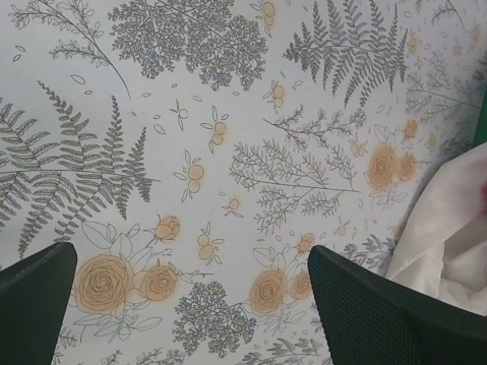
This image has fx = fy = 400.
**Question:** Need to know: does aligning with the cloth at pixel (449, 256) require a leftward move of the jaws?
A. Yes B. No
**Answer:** B

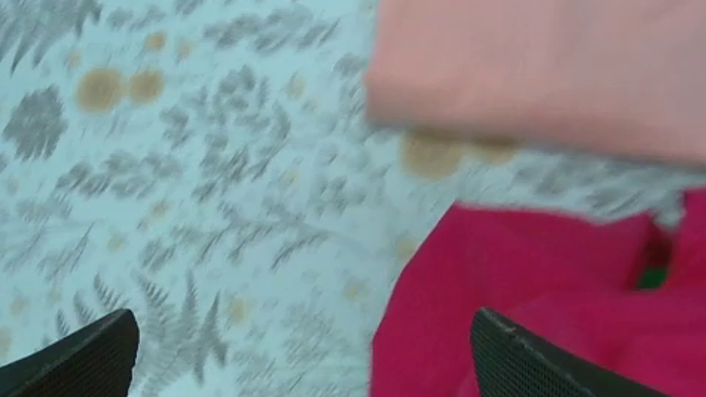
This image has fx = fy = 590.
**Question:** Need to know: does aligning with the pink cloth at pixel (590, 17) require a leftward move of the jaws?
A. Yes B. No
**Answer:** B

